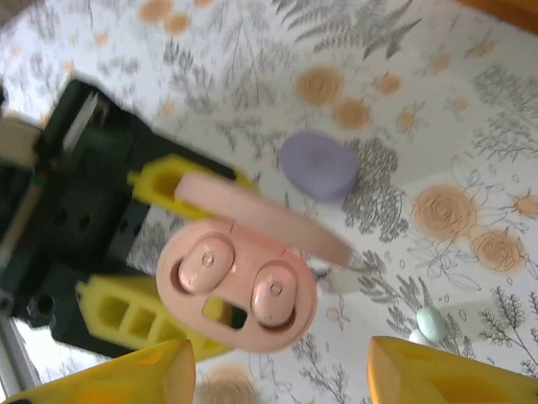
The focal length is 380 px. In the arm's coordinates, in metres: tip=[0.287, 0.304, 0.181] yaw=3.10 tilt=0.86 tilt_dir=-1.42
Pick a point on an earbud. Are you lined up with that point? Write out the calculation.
Earbud: pixel (204, 267)
Where the gripper would land if lowered straight down: (336, 366)
Gap right in the picture ≈ -0.029 m
Gap up in the picture ≈ 0.030 m
Picture right, in the arm's axes = (cos(yaw), sin(yaw)) = (cos(3.10), sin(3.10)) = (-0.999, 0.042)
Picture up, in the arm's axes = (-sin(yaw), cos(yaw)) = (-0.042, -0.999)
Move = gap right × picture right + gap up × picture up = -0.029 × (-0.999, 0.042) + 0.030 × (-0.042, -0.999) = (0.028, -0.031) m
Target = tip + move = (0.287, 0.304) + (0.028, -0.031) = (0.315, 0.273) m
Distance to move = √(0.028² + (-0.031)²) = 0.042 m
Lined up (within 0.02 m)? 0.042 ≥ 0.02, so no
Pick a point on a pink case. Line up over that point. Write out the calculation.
Pink case: pixel (270, 223)
Where the gripper would land if lowered straight down: (336, 366)
Gap right in the picture ≈ 0.000 m
Gap up in the picture ≈ 0.034 m
Picture right, in the arm's axes = (cos(yaw), sin(yaw)) = (cos(3.10), sin(3.10)) = (-0.999, 0.042)
Picture up, in the arm's axes = (-sin(yaw), cos(yaw)) = (-0.042, -0.999)
Move = gap right × picture right + gap up × picture up = 0.000 × (-0.999, 0.042) + 0.034 × (-0.042, -0.999) = (-0.001, -0.034) m
Target = tip + move = (0.287, 0.304) + (-0.001, -0.034) = (0.286, 0.270) m
Distance to move = √((-0.001)² + (-0.034)²) = 0.034 m
Already lined up (within 0.02 m)? 0.034 ≥ 0.02, so no
